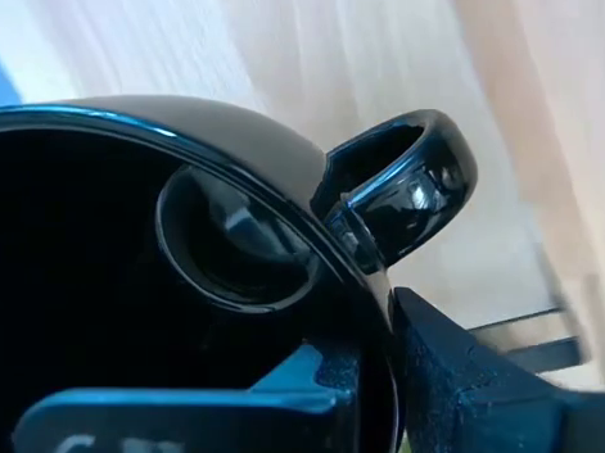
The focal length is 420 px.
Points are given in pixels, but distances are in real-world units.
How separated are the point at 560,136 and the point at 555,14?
0.076m

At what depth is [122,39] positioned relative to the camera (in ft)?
0.610

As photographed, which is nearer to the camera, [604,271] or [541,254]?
[541,254]

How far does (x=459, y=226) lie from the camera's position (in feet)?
0.536

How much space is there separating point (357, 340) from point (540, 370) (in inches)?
4.04

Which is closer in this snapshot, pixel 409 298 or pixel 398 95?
pixel 409 298

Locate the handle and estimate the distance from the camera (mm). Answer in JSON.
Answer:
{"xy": [410, 189], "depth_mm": 85}

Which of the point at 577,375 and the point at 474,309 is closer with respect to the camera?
the point at 474,309

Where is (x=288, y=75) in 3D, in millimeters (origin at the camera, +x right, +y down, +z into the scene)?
(-5, -60, 167)

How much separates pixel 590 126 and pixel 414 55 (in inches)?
7.35

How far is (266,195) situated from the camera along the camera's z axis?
0.074 meters

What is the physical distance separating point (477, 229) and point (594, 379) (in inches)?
10.11

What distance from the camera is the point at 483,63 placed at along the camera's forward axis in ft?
0.886

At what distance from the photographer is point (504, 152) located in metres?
0.150

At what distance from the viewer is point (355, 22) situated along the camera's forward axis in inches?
5.99

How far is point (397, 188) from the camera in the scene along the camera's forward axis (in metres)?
0.085

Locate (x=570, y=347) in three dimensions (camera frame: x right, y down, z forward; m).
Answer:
(0.092, 0.041, 0.134)

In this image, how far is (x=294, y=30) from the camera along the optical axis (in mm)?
160
